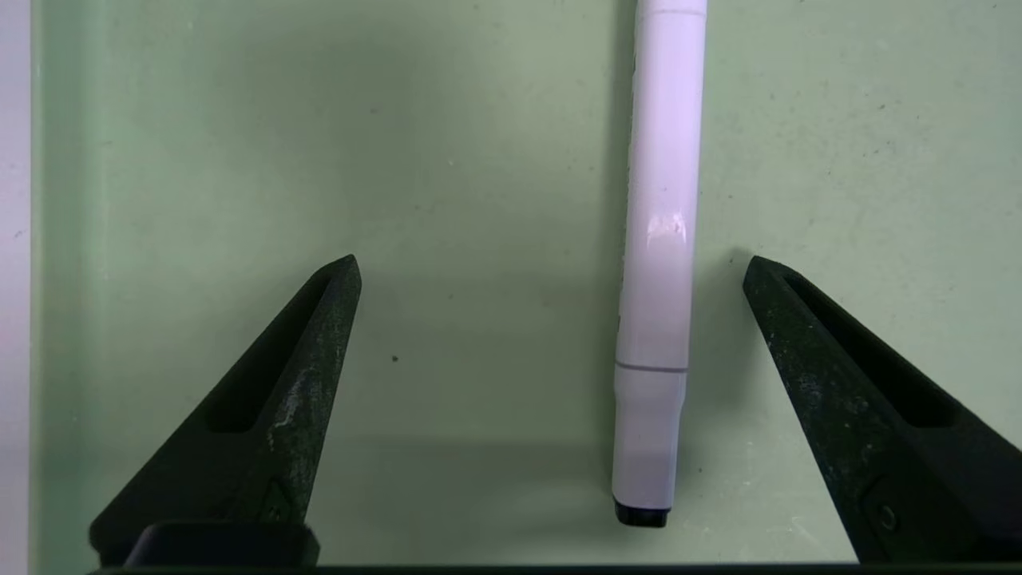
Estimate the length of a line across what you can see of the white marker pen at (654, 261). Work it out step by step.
Actual size ≈ 1.6 cm
Opposite edges: (624, 260), (693, 264)
Apparent size = √((693 - 624)² + (264 - 260)²) = 69 px
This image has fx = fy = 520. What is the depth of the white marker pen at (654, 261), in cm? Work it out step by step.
Distance = focal length × actual size / apparent size = 520 × 1.6 / 69 = 12.1 cm
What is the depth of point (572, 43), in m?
0.135
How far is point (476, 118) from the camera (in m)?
0.135
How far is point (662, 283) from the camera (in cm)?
11.8
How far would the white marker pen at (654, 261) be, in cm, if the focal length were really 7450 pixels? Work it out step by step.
Distance = focal length × actual size / apparent size = 7450 × 1.6 / 69 = 172.8 cm
